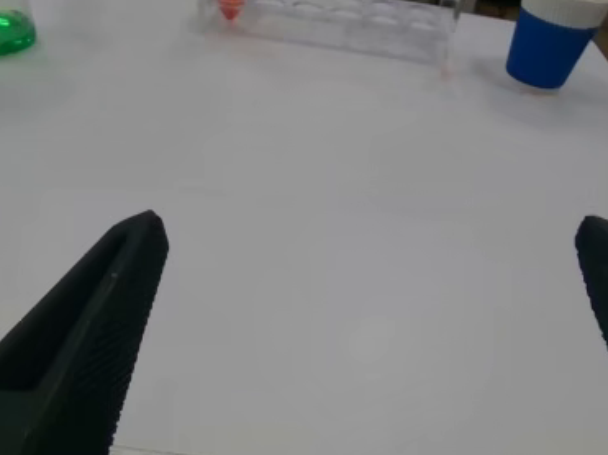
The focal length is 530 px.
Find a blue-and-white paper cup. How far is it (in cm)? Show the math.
Pixel: (567, 2)
Edges: (519, 22), (591, 39)
Size in the image = sqrt((591 - 519)^2 + (39 - 22)^2) = 74 px
Actual size ≈ 6.4 cm
Distance = focal length * actual size / size in the image = 530 * 6.4 / 74 = 45.8 cm
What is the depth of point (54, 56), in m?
0.442
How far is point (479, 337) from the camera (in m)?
0.284
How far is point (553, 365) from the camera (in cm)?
27.7
